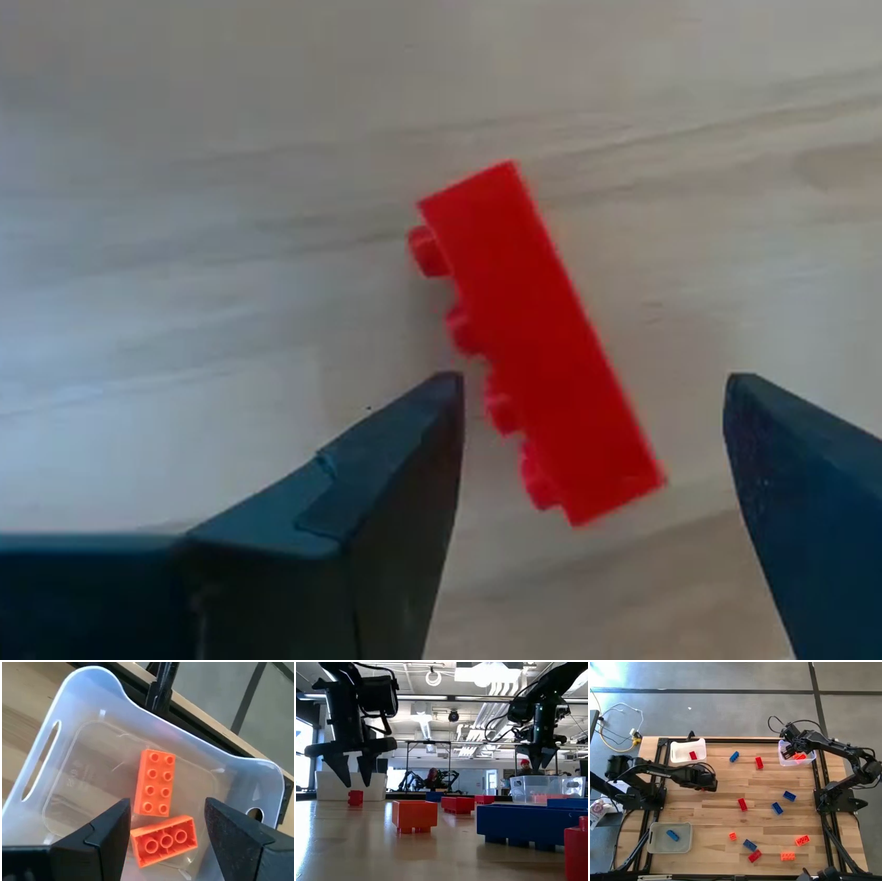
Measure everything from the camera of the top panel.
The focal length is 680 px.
Q1. I need the length of the red block @ <536, 343>.
A1. 6.7 cm.

Q2. Can you tell whether the red block @ <536, 343> is broader than 4 cm?
A2. No.

Q3. What's the distance to the red block @ <536, 343> from the camera position?
A3. 12.5 cm.

